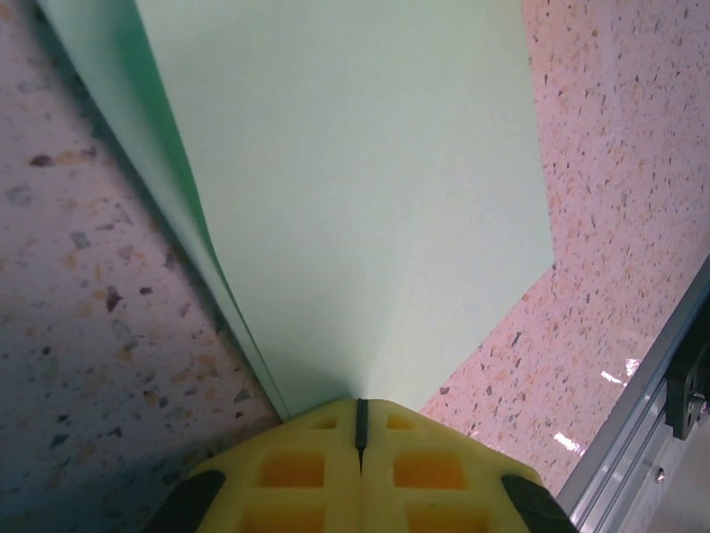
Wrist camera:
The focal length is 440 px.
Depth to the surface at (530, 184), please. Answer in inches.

The surface at (530, 184) sits about 4.8 in away.

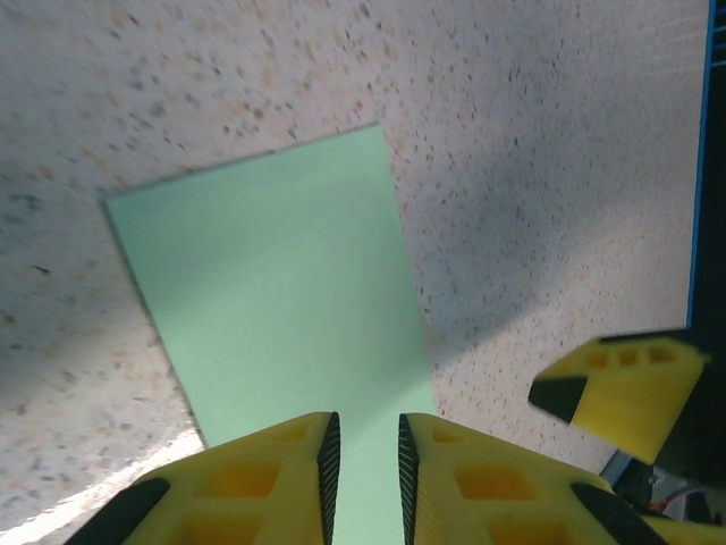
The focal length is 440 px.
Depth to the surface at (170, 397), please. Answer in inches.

The surface at (170, 397) sits about 4.9 in away.

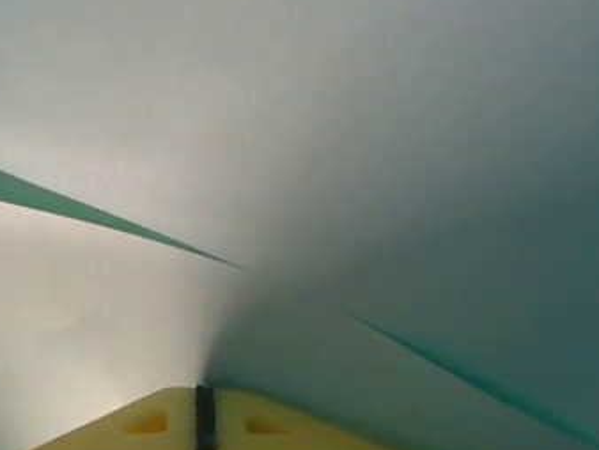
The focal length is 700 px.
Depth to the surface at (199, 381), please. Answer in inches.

The surface at (199, 381) sits about 3.8 in away.

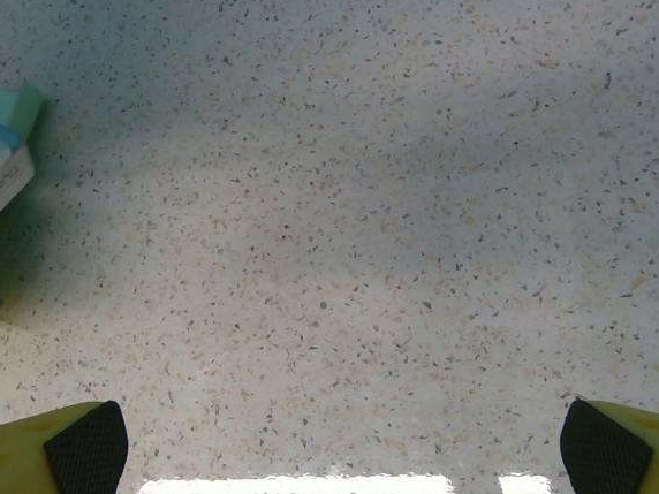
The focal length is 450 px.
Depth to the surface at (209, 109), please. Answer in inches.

The surface at (209, 109) sits about 9.8 in away.

